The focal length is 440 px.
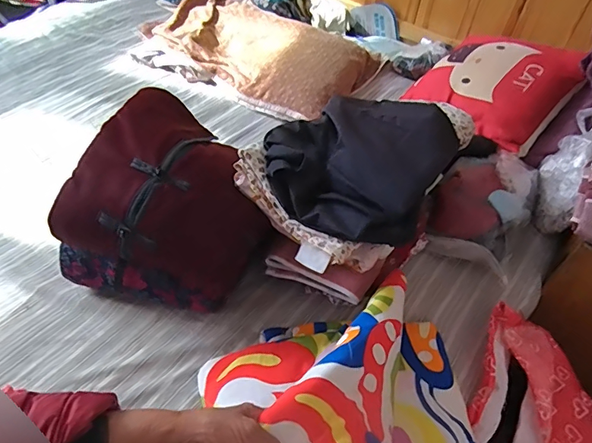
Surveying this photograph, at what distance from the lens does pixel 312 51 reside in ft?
3.678

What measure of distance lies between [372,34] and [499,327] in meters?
1.017

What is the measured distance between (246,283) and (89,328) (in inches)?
10.28

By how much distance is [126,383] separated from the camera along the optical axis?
2.162 ft

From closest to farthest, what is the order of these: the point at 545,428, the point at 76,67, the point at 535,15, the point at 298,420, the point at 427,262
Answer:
the point at 298,420, the point at 545,428, the point at 427,262, the point at 535,15, the point at 76,67

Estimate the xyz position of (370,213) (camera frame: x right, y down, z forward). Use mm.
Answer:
(97, -10, 575)

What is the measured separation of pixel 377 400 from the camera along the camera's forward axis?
1.688ft

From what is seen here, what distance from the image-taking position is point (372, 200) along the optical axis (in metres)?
0.601

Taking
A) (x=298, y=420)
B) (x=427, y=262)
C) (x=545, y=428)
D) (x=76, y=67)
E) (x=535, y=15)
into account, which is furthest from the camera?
(x=76, y=67)

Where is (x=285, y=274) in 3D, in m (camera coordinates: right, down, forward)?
(-0.016, 0.086, 0.724)

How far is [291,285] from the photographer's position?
76.5cm

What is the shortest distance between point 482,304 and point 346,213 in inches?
13.65

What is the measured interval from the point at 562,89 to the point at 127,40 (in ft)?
3.752

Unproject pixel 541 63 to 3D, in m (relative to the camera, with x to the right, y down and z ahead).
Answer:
(0.534, -0.343, 0.957)

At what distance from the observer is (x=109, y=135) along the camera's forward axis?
2.204ft

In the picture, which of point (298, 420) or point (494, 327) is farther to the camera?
point (494, 327)

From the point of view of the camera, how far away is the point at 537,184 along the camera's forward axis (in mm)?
859

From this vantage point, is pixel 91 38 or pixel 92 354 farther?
pixel 91 38

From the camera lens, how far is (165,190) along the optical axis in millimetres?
602

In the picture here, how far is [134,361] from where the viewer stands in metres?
0.681

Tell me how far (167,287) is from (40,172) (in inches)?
20.53

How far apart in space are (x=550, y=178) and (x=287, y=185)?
1.847ft

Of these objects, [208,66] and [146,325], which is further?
[208,66]
